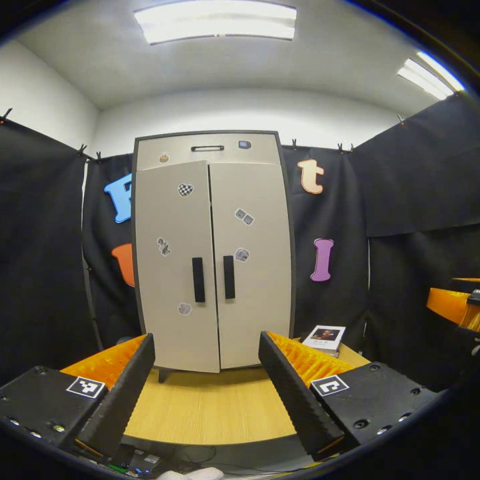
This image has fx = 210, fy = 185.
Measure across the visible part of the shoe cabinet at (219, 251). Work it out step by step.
Real size ≈ 48.8 cm
Edge pixels: (135, 255), (292, 248)
Apparent size = √((292 - 135)² + (255 - 248)²) = 157 px
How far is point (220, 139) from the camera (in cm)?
67.3
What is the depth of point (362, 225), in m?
1.15
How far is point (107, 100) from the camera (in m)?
1.57
